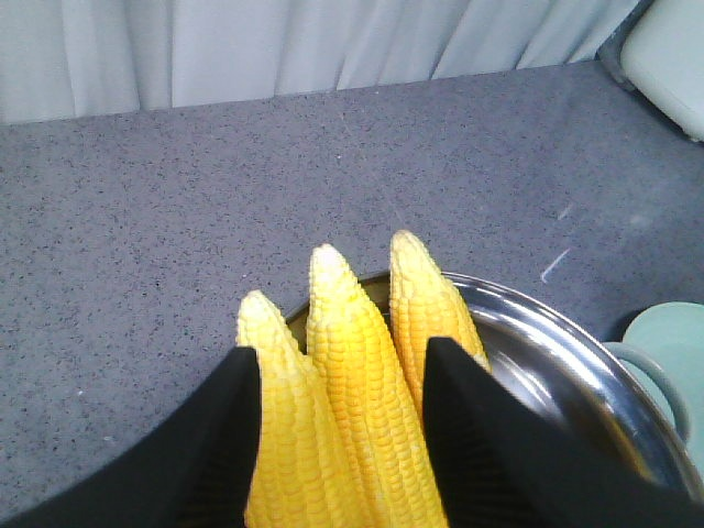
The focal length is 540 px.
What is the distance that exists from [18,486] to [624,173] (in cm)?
63.6

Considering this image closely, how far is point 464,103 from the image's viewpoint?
2.107ft

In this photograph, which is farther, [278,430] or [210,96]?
[210,96]

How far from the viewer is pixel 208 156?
503 millimetres

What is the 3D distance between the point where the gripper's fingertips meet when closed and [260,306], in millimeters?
105

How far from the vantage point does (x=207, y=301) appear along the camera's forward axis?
41.6cm

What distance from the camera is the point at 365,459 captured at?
242 millimetres

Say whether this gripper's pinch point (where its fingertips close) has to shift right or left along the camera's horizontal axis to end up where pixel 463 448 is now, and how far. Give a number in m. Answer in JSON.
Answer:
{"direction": "right", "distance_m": 0.020}

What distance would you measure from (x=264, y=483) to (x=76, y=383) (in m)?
0.21

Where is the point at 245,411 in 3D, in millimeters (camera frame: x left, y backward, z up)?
(17, -100, -31)

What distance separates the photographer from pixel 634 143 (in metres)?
0.67

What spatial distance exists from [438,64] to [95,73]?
0.38 meters

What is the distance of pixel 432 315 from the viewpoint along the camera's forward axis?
10.40 inches

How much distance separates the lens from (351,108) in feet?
1.94

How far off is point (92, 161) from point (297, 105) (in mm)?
210

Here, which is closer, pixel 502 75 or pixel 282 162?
pixel 282 162

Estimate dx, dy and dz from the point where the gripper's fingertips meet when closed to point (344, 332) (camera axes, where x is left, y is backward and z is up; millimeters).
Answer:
(-2, -127, -12)

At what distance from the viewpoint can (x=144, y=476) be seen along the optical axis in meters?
0.07

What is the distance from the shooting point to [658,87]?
0.68 m

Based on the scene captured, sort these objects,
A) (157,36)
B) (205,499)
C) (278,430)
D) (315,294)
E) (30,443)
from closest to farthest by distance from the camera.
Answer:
(205,499) < (278,430) < (315,294) < (30,443) < (157,36)

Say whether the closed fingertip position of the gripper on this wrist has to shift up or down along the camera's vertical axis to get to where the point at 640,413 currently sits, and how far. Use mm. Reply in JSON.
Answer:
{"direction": "down", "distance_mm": 58}

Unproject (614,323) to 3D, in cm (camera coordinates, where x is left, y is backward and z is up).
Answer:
(-24.3, -48.6, -7.3)

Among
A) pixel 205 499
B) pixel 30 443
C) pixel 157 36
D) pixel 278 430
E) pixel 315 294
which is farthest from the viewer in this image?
pixel 157 36

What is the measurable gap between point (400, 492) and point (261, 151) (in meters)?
0.36

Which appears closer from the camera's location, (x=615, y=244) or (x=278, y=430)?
(x=278, y=430)

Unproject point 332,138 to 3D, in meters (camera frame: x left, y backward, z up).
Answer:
(0.007, -0.558, 0.105)

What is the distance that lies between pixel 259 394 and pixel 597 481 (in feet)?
0.22
